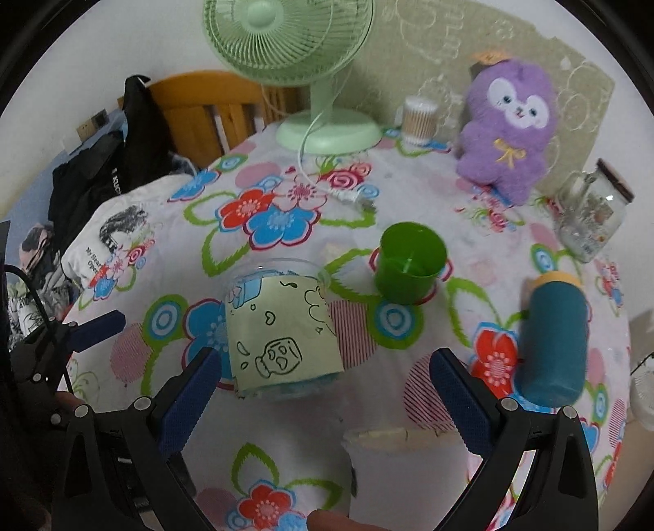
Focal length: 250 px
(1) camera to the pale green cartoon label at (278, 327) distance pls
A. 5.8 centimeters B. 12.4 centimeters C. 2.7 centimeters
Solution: B. 12.4 centimeters
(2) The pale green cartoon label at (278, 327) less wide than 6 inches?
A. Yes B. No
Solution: A. Yes
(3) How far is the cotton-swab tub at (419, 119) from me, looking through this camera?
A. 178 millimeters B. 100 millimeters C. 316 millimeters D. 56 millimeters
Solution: C. 316 millimeters
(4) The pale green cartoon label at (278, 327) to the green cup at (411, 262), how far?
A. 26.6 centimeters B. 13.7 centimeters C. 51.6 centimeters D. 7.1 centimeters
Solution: B. 13.7 centimeters
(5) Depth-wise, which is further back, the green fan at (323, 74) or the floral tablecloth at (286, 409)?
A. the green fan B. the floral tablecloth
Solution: A. the green fan
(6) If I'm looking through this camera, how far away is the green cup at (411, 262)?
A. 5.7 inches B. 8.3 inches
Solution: B. 8.3 inches
